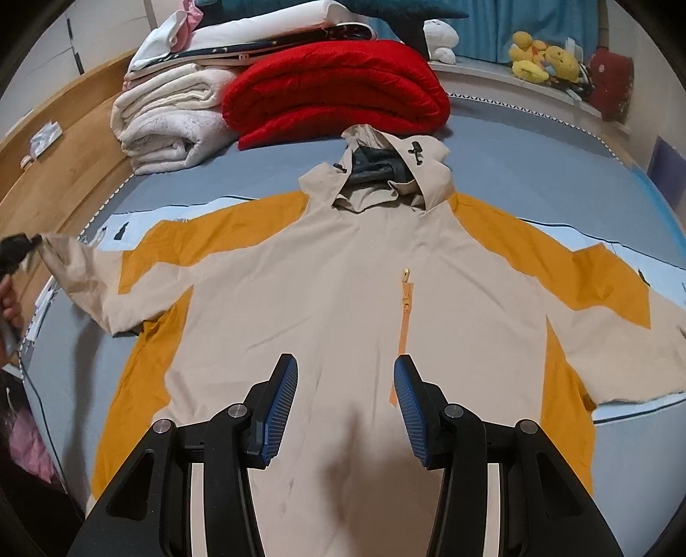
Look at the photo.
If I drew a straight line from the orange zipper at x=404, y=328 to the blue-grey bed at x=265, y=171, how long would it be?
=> 46.9 centimetres
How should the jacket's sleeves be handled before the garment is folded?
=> Smooth them flat, then fold them inward.
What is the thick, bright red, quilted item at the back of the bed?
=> It is a folded quilt.
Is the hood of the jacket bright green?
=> No, the hood is beige.
